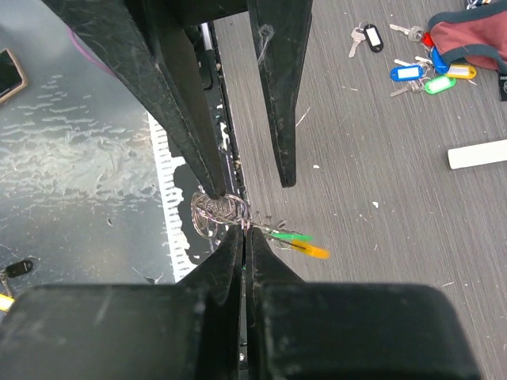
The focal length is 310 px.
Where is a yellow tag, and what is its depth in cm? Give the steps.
Location: (463, 71)
Edge pixels: (449, 70), (476, 72)
Size in pixels = √((476 − 449)² + (72 − 70)²) = 27 px
Physical size ≈ 4.1 cm
Distance from the camera = focal length × physical size / size in pixels = 310 × 4.1 / 27 = 47.1 cm
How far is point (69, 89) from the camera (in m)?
0.541
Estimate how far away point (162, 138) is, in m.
0.515
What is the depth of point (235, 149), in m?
0.503
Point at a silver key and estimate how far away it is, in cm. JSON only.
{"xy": [358, 37], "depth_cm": 49.6}
